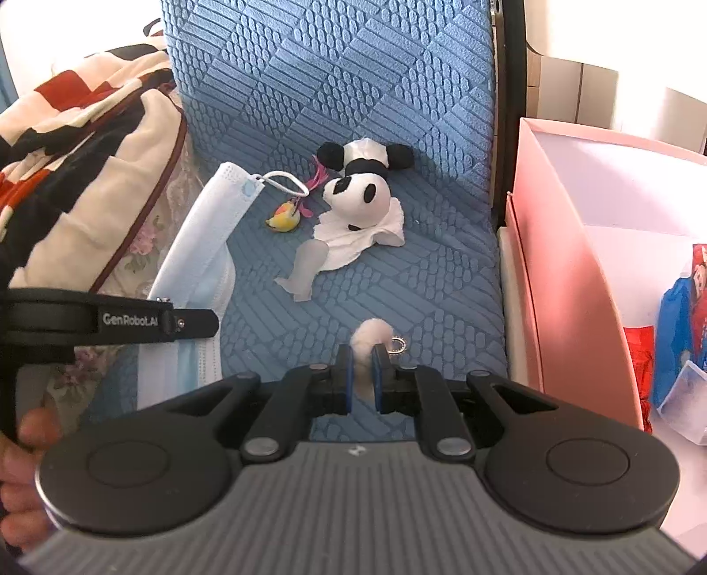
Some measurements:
point (298, 412) or the panda plush nearer camera = point (298, 412)
pixel of the yellow bird toy = (283, 219)
blue seat cushion pixel = (398, 301)
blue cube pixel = Not in view.
